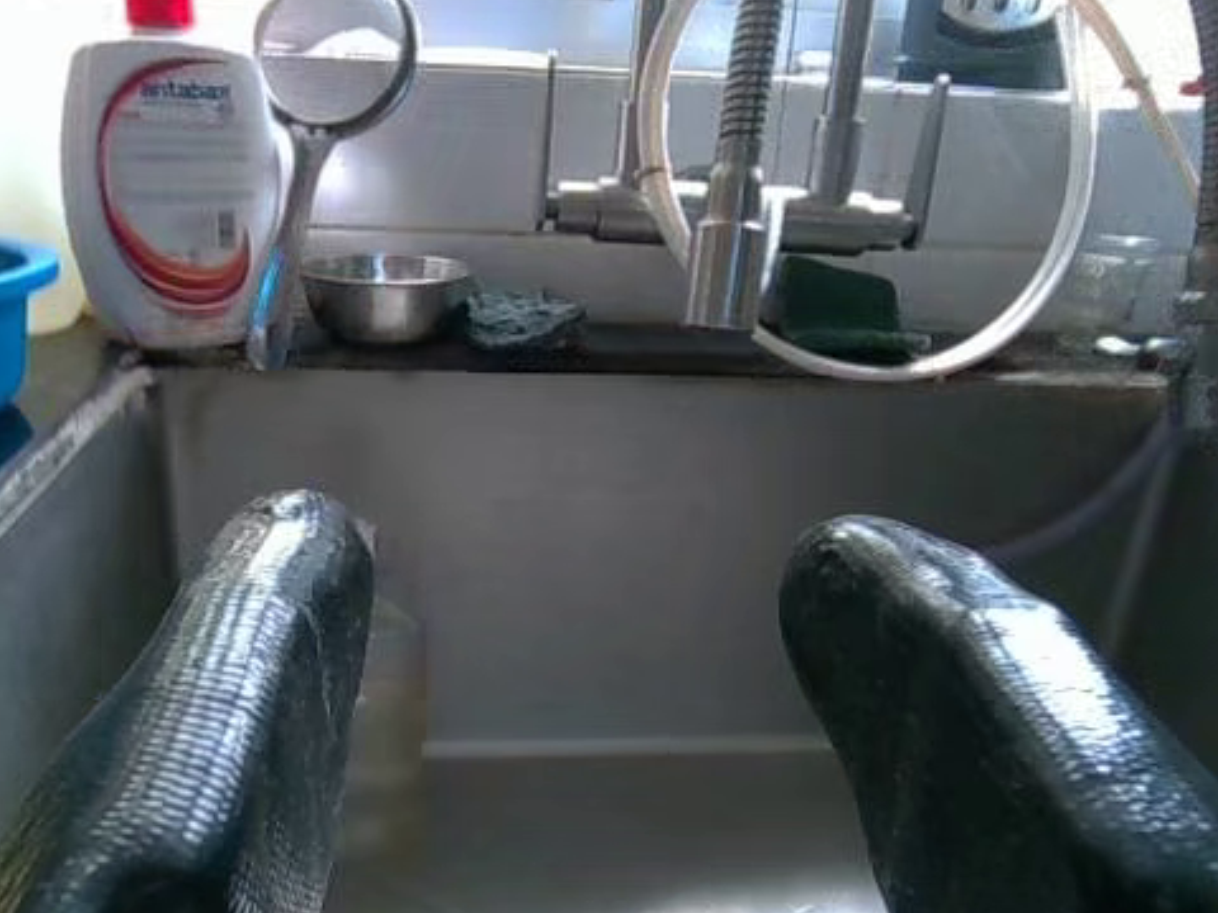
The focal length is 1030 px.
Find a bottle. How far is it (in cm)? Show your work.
Pixel: (178, 161)
Edge pixels: (64, 119), (272, 119)
Size in pixels = 272 − 64 = 208 px
Real size ≈ 8.7 cm
Depth = focal length × real size / size in pixels = 1030 × 8.7 / 208 = 43.1 cm
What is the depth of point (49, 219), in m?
0.470
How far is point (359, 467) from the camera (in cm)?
50.8
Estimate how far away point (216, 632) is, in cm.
6.9
